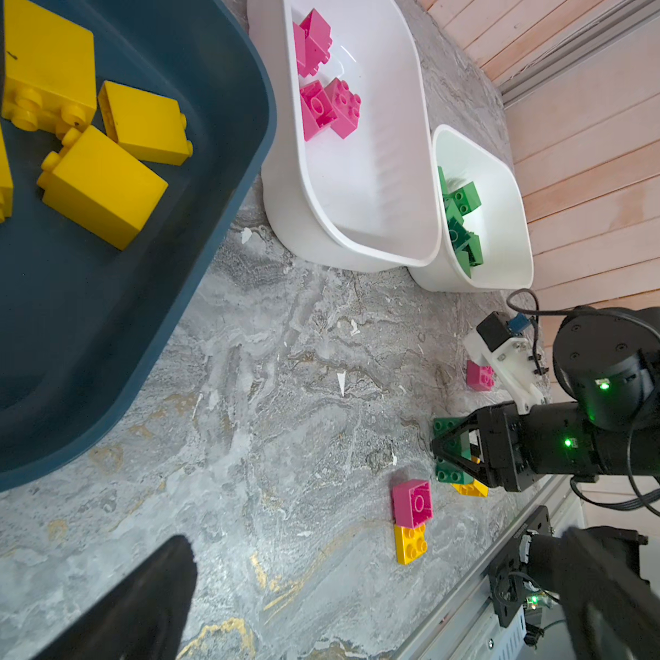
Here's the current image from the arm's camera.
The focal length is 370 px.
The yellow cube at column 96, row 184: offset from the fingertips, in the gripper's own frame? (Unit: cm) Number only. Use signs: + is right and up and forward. -13, +7, +13
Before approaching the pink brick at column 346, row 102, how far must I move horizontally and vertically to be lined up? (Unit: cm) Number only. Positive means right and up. -2, +12
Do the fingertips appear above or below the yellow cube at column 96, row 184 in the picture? below
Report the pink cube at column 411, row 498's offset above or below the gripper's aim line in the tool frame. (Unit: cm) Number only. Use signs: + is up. -18
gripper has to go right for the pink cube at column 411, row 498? yes
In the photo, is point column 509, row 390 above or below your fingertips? above
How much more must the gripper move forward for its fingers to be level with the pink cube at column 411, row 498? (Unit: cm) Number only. 18
